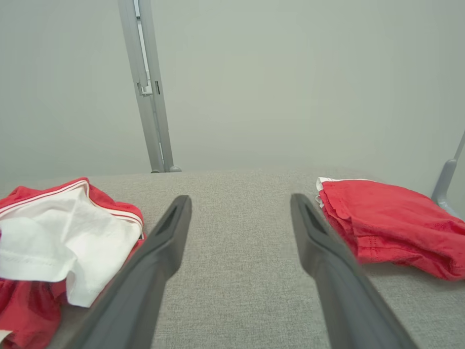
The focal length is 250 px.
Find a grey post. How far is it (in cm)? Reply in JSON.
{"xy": [147, 103], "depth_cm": 67.6}
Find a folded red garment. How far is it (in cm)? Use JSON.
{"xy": [409, 233], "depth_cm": 24.1}
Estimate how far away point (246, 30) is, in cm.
61.7
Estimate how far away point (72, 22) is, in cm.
58.5
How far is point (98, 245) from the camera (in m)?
0.211
